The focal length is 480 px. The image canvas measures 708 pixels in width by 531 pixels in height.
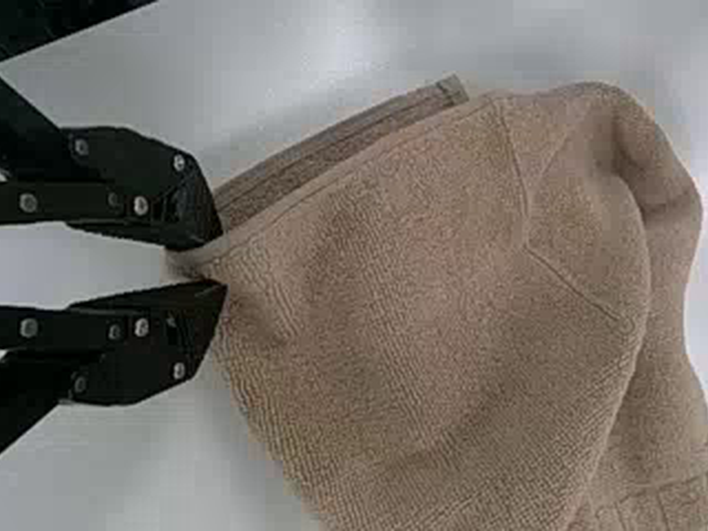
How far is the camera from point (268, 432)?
20.5cm

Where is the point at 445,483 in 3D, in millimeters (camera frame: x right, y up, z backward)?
(42, -100, -216)

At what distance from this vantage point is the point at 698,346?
330mm

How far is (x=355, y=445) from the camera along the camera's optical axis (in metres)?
0.215

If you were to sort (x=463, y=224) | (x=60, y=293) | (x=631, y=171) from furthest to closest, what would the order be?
(x=631, y=171), (x=463, y=224), (x=60, y=293)

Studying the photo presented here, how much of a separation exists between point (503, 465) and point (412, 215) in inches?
4.90

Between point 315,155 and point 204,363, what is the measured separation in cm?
10.8

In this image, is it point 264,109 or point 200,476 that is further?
point 264,109

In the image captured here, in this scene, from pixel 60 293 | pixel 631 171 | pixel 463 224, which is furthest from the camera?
pixel 631 171

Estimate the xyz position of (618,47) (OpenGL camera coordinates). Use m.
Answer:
(0.203, 0.167, -0.351)

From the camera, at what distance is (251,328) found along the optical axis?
204 millimetres

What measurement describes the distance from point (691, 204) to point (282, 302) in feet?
0.841

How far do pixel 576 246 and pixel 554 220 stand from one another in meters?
0.019

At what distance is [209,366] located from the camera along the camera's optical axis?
0.217 metres

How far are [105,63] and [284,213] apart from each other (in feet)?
0.360

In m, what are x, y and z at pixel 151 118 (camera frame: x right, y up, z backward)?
(-0.092, 0.067, -0.225)

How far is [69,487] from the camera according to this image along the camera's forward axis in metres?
0.191

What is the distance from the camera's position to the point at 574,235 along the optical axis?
255 millimetres

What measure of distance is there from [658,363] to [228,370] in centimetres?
23.1

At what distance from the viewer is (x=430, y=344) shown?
0.748ft

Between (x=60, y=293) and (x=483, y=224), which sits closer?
(x=60, y=293)

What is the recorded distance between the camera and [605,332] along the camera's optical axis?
23.7 cm

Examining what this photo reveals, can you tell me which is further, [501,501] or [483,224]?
[483,224]
